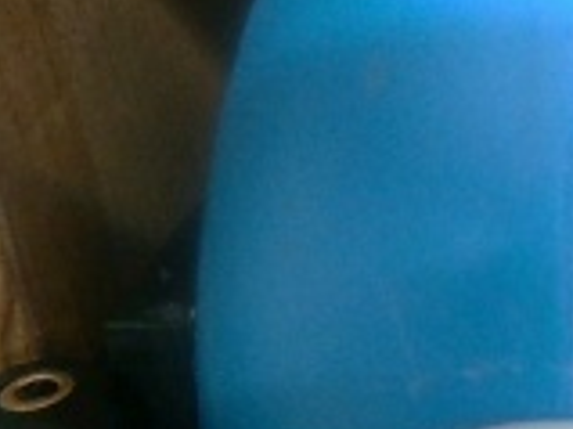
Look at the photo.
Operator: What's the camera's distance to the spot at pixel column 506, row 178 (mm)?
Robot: Maybe 63 mm.
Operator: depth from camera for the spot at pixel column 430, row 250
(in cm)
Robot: 6.5 cm.
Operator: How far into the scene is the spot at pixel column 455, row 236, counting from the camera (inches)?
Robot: Estimated at 2.5 in.
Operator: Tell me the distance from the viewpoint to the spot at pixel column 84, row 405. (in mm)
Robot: The spot at pixel column 84, row 405 sits about 78 mm away.
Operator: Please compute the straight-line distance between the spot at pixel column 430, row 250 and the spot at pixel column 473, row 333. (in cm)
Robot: Approximately 0.8 cm.
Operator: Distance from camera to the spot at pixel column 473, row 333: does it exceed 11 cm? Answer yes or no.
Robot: No.
